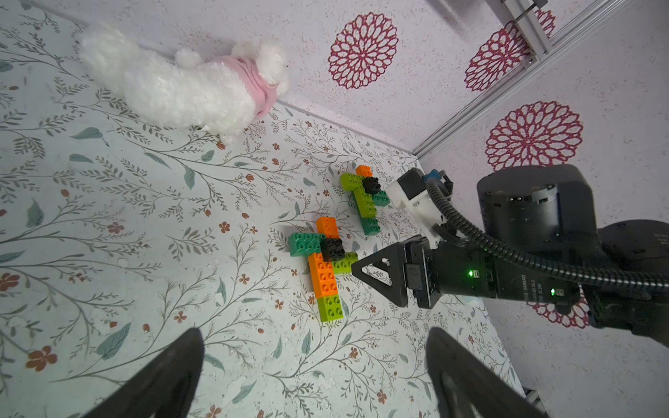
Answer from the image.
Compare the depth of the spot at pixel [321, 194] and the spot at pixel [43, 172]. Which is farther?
the spot at pixel [321, 194]
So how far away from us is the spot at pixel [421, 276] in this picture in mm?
around 250 millimeters
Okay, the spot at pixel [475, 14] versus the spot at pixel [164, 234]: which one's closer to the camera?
the spot at pixel [164, 234]
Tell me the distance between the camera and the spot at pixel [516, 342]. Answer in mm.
around 659 millimeters
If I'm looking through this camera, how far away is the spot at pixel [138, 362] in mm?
around 241 millimeters
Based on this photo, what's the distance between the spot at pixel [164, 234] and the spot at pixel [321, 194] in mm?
around 290 millimeters
